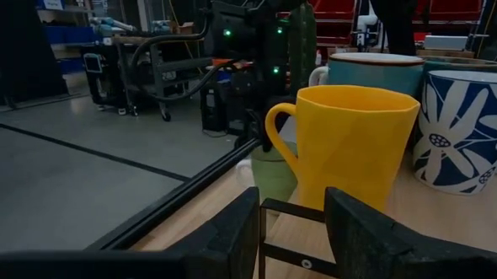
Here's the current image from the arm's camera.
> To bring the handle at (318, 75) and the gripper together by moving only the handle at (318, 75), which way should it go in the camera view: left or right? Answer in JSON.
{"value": "left"}
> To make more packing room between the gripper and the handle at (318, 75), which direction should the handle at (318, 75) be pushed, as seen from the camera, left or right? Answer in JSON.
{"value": "right"}
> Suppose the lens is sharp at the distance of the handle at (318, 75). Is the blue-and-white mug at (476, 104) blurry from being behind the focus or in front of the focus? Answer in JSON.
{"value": "in front of the focus"}
